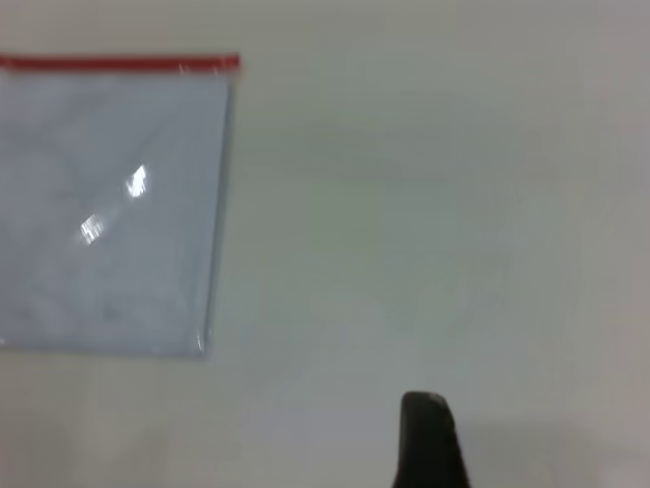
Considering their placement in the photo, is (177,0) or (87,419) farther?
(177,0)

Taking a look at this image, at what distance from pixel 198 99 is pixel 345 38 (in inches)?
4.84

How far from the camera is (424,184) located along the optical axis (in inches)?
19.32

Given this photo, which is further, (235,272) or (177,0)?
(177,0)

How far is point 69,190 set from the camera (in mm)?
511

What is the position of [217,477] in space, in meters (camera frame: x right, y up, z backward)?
(-0.070, -0.152, -0.441)

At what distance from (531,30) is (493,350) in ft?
0.806

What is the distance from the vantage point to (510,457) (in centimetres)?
43.1

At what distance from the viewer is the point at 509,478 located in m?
0.428

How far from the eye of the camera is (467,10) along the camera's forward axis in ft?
1.750

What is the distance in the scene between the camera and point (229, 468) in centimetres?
44.2

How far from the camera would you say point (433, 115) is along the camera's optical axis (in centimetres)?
50.7

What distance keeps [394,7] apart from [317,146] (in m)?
0.131

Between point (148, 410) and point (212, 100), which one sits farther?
point (212, 100)

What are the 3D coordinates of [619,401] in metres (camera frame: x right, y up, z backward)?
(0.185, -0.099, -0.436)

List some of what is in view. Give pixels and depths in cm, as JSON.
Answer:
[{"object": "bag", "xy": [91, 203], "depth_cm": 50.6}]

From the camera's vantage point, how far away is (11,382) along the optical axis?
1.543 feet

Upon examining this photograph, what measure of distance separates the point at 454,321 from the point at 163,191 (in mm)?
230
